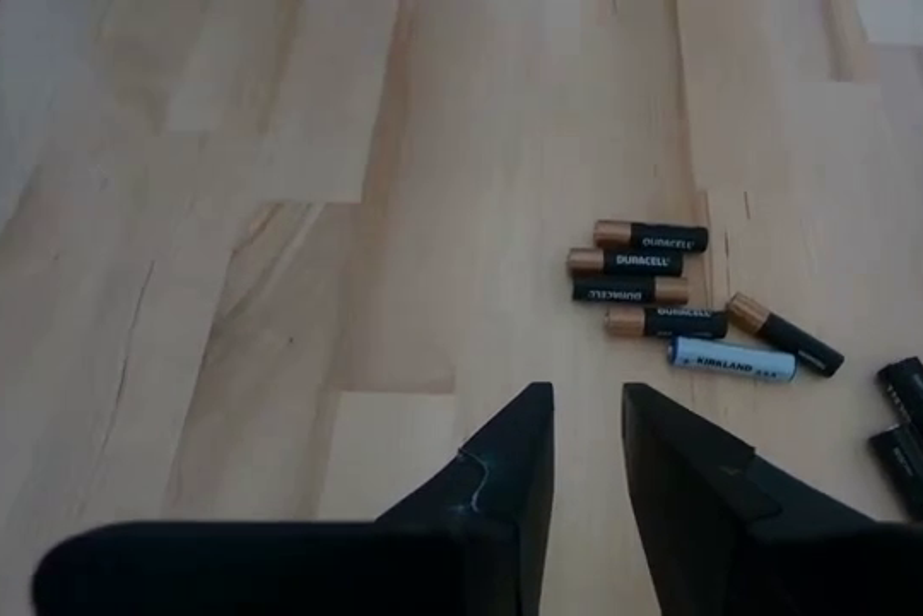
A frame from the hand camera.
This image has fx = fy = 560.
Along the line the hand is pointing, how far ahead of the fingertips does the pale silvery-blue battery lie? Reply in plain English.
Close to 8.1 cm.

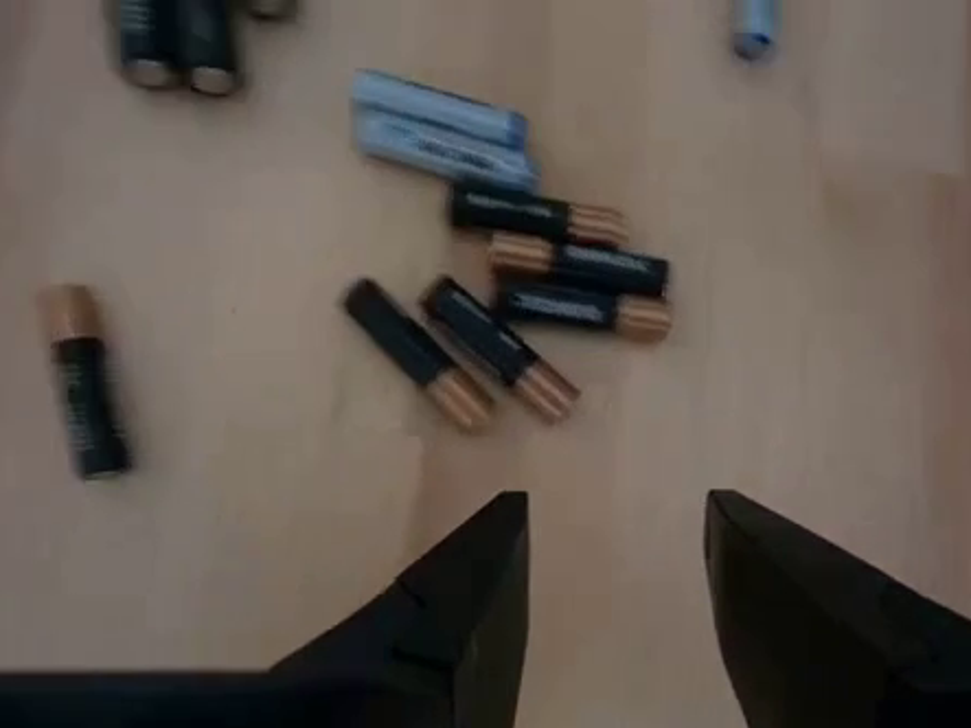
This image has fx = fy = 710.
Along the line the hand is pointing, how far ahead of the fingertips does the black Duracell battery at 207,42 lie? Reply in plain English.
Close to 8.5 cm.

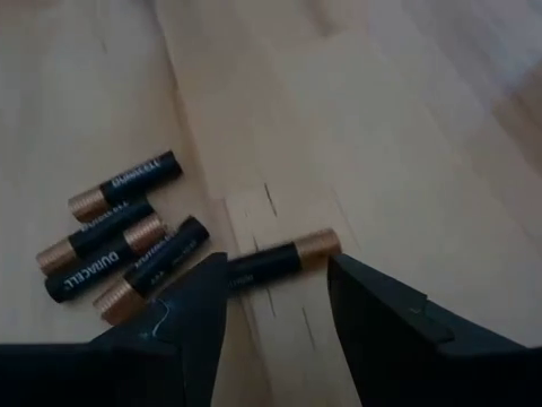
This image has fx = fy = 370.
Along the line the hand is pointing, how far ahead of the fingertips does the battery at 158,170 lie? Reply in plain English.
Close to 3.7 cm.

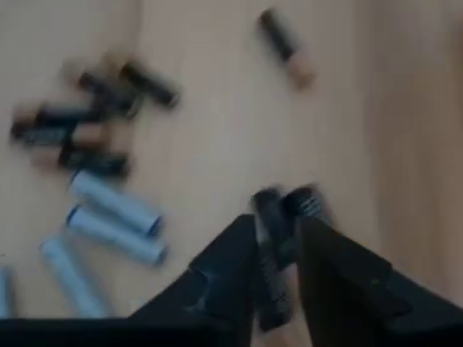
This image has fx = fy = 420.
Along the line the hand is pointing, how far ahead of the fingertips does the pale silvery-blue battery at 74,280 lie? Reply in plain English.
Close to 4.5 cm.

